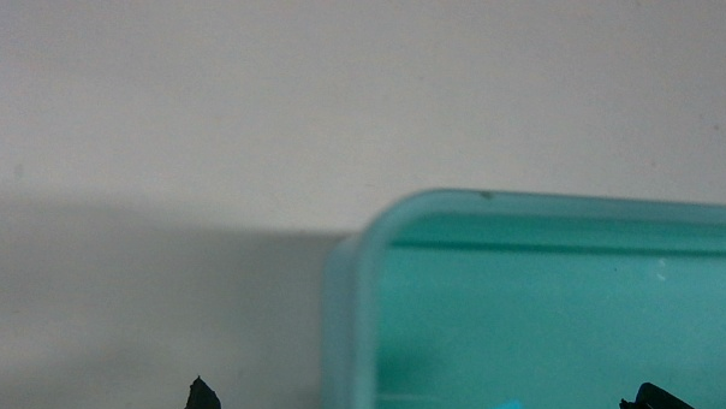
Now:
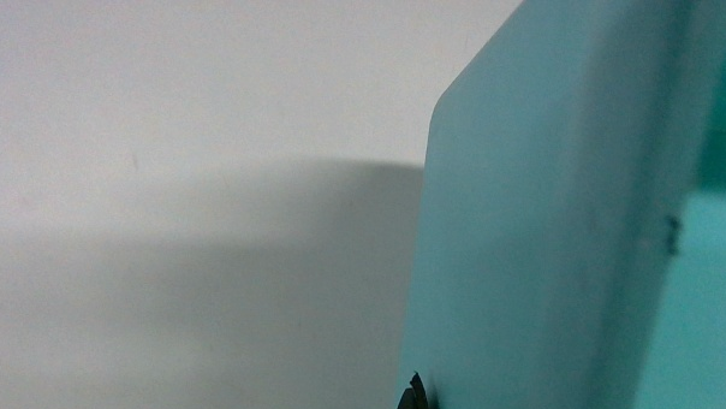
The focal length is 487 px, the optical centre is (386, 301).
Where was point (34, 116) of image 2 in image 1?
out of view
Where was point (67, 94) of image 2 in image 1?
out of view
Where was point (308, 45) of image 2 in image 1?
[296, 39]
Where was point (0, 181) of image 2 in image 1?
out of view
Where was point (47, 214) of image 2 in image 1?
out of view
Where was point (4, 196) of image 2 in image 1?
out of view
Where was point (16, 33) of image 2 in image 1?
out of view
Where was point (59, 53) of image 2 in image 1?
out of view
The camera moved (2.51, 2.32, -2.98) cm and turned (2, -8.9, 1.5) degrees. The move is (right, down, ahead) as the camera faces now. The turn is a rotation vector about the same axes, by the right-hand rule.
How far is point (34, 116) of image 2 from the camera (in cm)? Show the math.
Match in image 1: out of view, so can't triangulate
Depth: about 18.4 cm
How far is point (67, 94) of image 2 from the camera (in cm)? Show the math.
Match in image 1: out of view, so can't triangulate
Depth: about 18.5 cm
